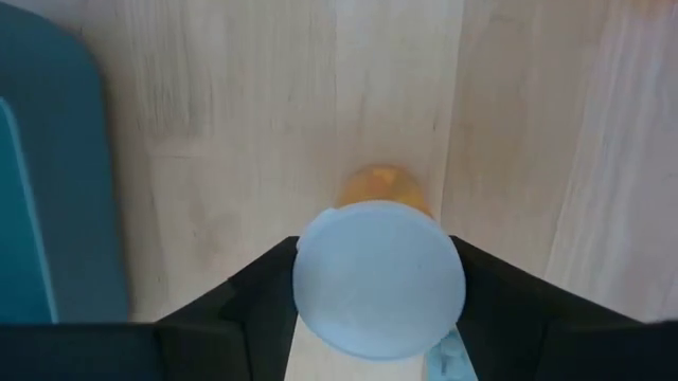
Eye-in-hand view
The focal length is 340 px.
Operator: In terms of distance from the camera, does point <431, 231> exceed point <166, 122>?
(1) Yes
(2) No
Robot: 2
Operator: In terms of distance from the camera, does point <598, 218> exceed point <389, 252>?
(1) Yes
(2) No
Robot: 1
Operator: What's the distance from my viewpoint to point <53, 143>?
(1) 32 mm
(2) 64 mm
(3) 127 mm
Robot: 3
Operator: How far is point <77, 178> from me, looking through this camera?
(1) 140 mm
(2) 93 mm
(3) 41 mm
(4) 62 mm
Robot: 1
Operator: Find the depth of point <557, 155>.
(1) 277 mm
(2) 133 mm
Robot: 2
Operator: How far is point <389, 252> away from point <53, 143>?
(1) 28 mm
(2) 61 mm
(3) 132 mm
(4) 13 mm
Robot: 3
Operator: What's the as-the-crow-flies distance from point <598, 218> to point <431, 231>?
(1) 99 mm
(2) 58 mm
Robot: 1
